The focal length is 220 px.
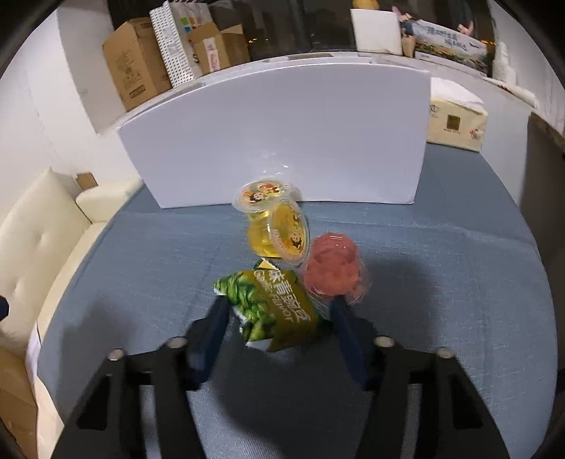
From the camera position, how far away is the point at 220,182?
0.19 metres

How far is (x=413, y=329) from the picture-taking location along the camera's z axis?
0.11m

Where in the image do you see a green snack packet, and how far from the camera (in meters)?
[271, 307], 0.101 meters

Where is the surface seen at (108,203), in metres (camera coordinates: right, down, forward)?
(-0.713, -0.172, 0.696)

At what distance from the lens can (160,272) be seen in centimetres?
17.5

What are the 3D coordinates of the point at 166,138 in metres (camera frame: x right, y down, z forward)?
(-0.101, -0.095, 0.160)

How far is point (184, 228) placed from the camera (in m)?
0.20

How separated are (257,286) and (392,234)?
0.11 meters

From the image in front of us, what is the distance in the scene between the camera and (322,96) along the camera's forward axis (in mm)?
116

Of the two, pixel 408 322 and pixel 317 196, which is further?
pixel 317 196

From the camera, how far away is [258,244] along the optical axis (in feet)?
0.49

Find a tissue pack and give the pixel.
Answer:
(456, 120)

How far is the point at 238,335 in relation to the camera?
127 millimetres

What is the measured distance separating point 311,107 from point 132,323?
216 millimetres

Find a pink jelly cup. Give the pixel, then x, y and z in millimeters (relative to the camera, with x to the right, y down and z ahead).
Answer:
(331, 271), at (29, 15, 115)

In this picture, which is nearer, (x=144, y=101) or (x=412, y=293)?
(x=412, y=293)

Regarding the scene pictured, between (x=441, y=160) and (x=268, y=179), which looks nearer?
(x=268, y=179)

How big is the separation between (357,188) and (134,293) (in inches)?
8.60

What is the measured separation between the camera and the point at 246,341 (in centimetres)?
9.7

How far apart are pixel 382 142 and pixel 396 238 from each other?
0.07m
